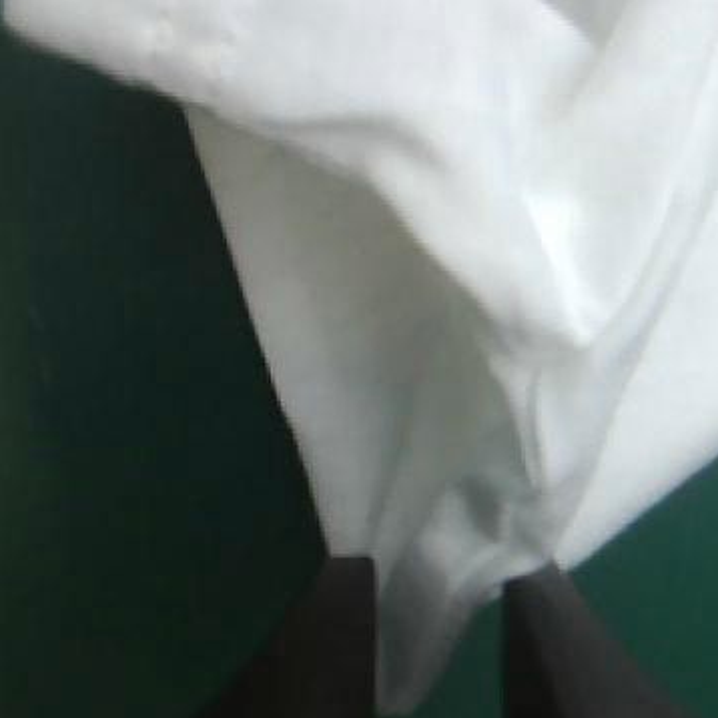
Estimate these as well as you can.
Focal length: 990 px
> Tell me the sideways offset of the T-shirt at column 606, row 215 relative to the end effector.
0.6 inches to the right
